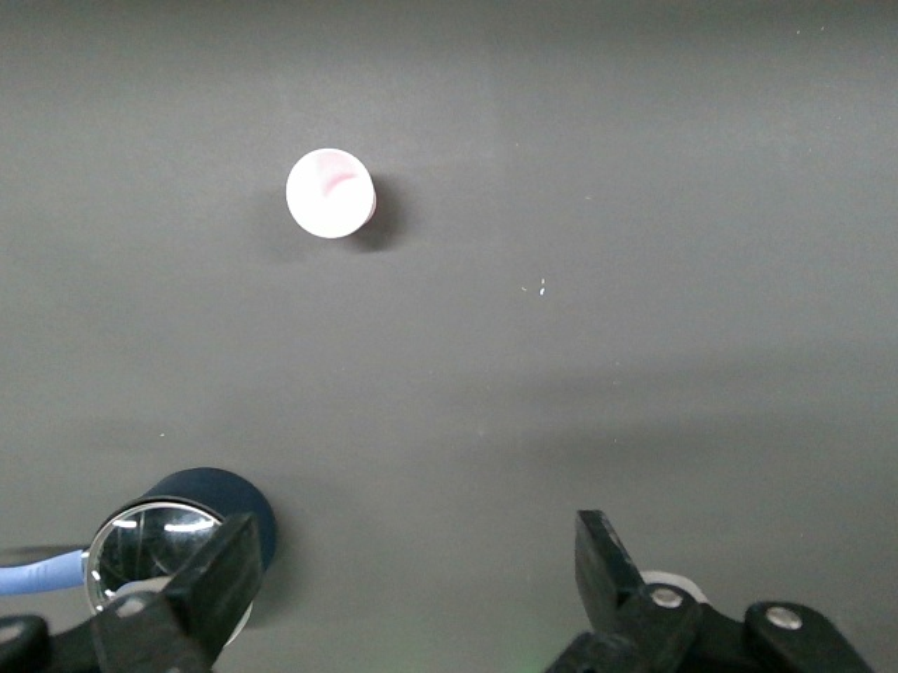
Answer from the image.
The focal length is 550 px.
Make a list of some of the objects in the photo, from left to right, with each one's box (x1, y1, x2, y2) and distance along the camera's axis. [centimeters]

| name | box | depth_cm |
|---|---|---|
| light blue plastic handle | [0, 551, 84, 596] | 55.5 |
| dark blue cylindrical container | [132, 467, 276, 569] | 57.1 |
| white round cap | [286, 149, 376, 238] | 49.0 |

